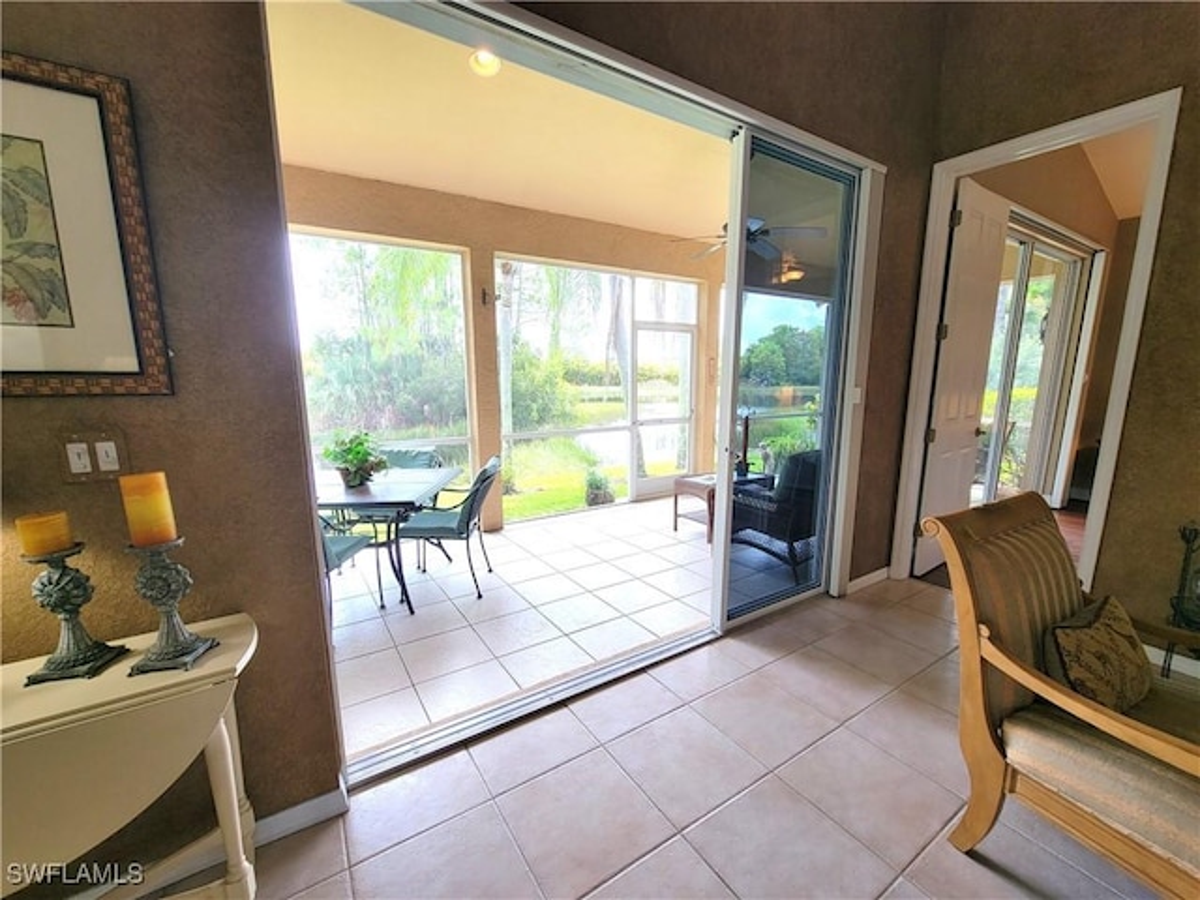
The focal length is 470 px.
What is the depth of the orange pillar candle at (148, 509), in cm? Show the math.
Edges: (141, 473), (155, 546)
Physical size ≈ 16.3 cm
Apparent size = sqrt((155 - 141)^2 + (546 - 473)^2) = 74 px
Depth = focal length * physical size / apparent size = 470 * 16.3 / 74 = 103.5 cm
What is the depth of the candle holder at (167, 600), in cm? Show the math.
Edges: (175, 539), (175, 670)
Physical size ≈ 29.8 cm
Apparent size = 670 - 539 = 131 px
Depth = focal length * physical size / apparent size = 470 * 29.8 / 131 = 106.9 cm
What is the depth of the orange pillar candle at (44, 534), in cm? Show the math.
Edges: (17, 538), (71, 528)
Physical size ≈ 11.2 cm
Apparent size = sqrt((71 - 17)^2 + (538 - 528)^2) = 55 px
Depth = focal length * physical size / apparent size = 470 * 11.2 / 55 = 95.7 cm
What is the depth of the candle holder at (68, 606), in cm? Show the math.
Edges: (74, 542), (74, 679)
Physical size ≈ 29.4 cm
Apparent size = 679 - 542 = 137 px
Depth = focal length * physical size / apparent size = 470 * 29.4 / 137 = 100.9 cm
